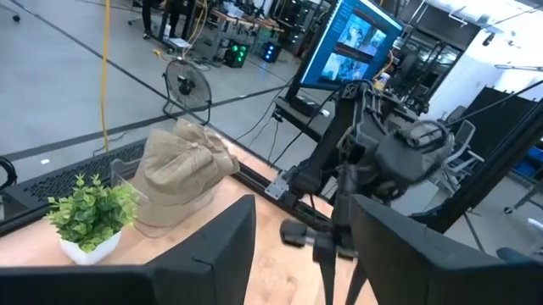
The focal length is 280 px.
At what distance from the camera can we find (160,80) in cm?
348.0

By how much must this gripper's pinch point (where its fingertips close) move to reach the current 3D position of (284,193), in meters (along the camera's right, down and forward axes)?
(0.024, 0.101, 0.757)

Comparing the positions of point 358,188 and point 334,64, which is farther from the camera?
point 334,64

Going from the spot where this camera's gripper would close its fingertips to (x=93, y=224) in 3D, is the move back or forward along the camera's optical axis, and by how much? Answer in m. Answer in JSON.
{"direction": "forward", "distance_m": 0.309}

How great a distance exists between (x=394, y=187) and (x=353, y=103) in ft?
1.035

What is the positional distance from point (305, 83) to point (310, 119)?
155 mm

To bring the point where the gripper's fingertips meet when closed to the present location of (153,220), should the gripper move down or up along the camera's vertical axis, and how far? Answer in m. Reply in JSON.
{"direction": "down", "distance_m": 0.123}

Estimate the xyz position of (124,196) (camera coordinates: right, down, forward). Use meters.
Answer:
(-0.243, 0.068, 0.445)

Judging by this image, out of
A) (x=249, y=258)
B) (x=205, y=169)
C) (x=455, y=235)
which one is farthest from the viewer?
(x=455, y=235)

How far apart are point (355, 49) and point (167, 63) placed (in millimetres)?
3518

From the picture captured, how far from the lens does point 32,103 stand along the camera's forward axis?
2124 millimetres

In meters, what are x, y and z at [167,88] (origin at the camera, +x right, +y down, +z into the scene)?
(-1.093, -0.690, 2.822)

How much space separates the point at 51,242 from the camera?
0.485 meters

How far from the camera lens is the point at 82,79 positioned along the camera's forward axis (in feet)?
9.027

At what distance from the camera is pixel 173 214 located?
604 mm

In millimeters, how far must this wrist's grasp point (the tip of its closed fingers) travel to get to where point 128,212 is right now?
432

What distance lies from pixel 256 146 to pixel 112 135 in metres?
1.425

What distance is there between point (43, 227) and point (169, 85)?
2.532m

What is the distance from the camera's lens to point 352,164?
41.0 centimetres

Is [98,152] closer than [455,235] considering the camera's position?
Yes

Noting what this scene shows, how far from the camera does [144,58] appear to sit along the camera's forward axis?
3.884m

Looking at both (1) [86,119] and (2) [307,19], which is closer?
(1) [86,119]

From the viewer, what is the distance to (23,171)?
5.270 feet

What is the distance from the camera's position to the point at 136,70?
11.231 ft

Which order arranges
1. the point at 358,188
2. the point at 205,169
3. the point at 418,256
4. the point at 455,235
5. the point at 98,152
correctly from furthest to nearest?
the point at 455,235
the point at 98,152
the point at 205,169
the point at 358,188
the point at 418,256

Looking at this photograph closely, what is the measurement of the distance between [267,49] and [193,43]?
61.82 inches

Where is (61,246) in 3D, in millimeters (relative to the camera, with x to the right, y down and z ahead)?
(-378, 163, 485)
